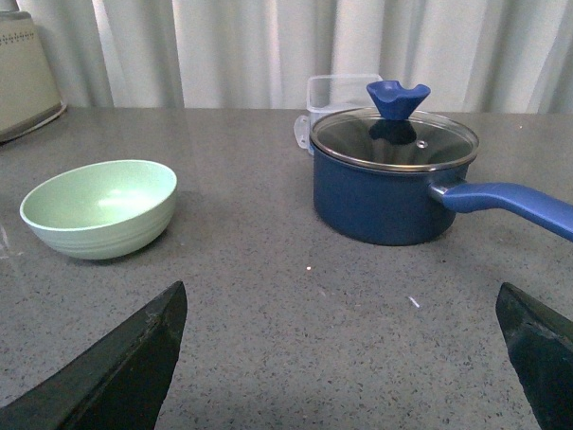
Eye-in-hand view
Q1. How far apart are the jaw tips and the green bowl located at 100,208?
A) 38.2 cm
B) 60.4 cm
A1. A)

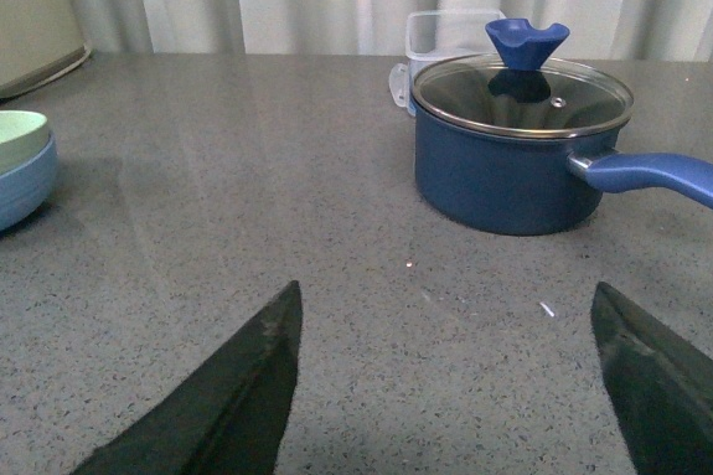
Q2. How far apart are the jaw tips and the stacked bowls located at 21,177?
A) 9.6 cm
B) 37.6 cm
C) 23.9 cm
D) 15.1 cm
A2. B)

